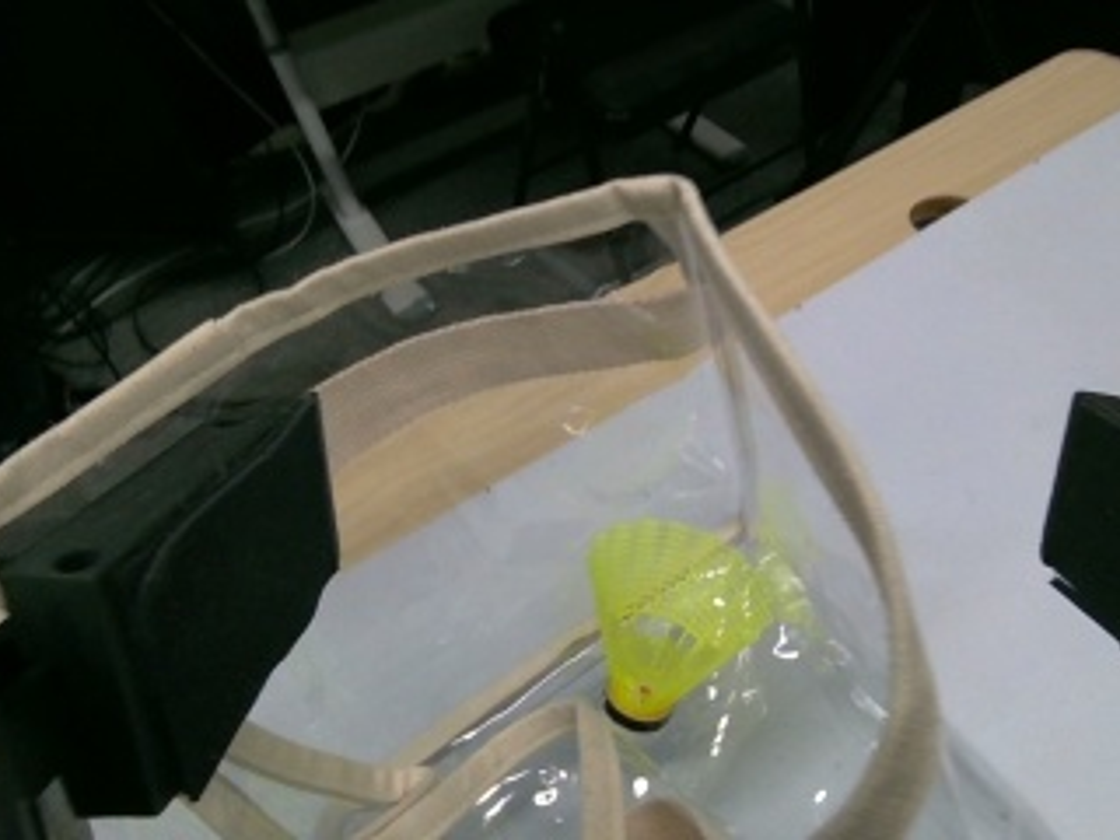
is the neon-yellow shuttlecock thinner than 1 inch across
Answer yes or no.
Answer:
no
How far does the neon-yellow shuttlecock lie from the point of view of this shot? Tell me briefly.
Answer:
Around 10.2 inches.
